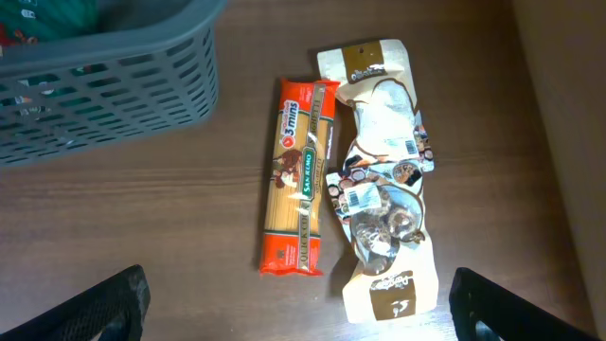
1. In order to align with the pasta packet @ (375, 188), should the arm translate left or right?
Right.
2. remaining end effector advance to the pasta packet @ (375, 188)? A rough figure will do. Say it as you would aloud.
Thirty-four centimetres.
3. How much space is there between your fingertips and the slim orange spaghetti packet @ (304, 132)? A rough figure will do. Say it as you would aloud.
Thirty-eight centimetres.
